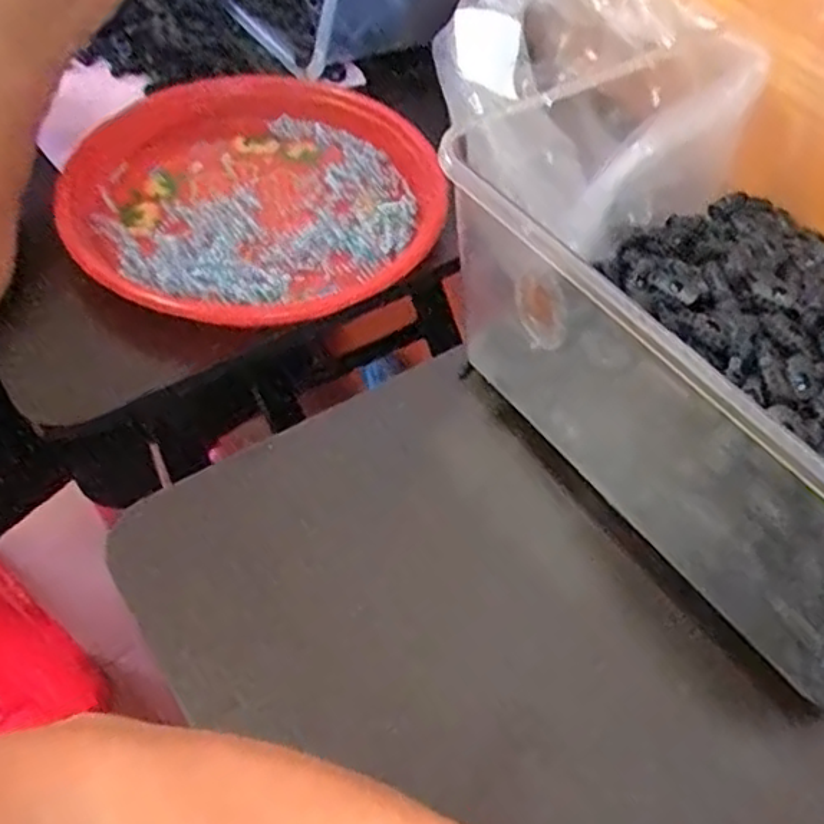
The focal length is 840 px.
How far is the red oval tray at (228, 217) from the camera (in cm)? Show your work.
Edge pixels: (53, 200), (449, 200)
Real size ≈ 26.0 cm
Size in pixels = 449 - 53 = 396 px
Distance from the camera = focal length * real size / size in pixels = 840 * 26.0 / 396 = 55.2 cm
